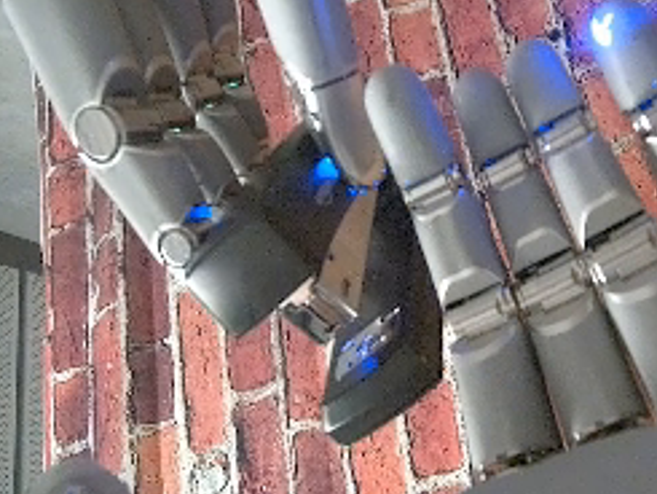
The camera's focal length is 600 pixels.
Along the camera's viewing axis, pixel (634, 38) is 0.110 metres out.
The camera is separated from pixel (116, 9) by 0.186 metres.
The depth of pixel (122, 307) is 0.851 metres.
Measured from the camera, pixel (172, 97) is 0.203 metres away.
As far as I can tell, pixel (116, 455) is 0.789 metres from the camera.
Pixel (642, 76) appears at a camera distance of 0.108 metres.
Measured from the camera, pixel (333, 97) is 0.164 metres away.
